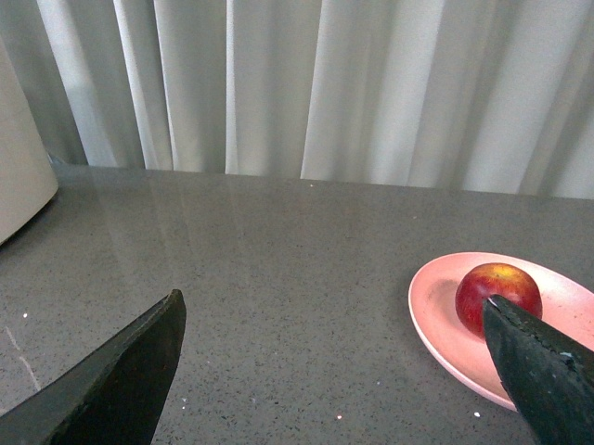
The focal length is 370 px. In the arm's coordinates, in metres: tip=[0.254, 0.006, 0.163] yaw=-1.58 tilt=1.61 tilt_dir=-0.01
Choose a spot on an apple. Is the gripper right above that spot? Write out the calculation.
Apple: at (506, 280)
Spot straight below the gripper: below the image
Error right in the image: about 0.204 m
Error up in the image: about 0.219 m
Image right, in the arm's axes = (cos(yaw), sin(yaw)) = (cos(-1.58), sin(-1.58)) = (-0.009, -1.000)
Image up, in the arm's axes = (-sin(yaw), cos(yaw)) = (1.000, -0.009)
Move = error right * image right + error up * image up = 0.204 * (-0.009, -1.000) + 0.219 * (1.000, -0.009) = (0.217, -0.206) m
Target = tip + move = (0.254, 0.006) + (0.217, -0.206) = (0.471, -0.200) m
Distance to move = sqrt(0.217^2 + (-0.206)^2) = 0.299 m
Lined up (within 0.02 m)? 0.299 >= 0.02, so no
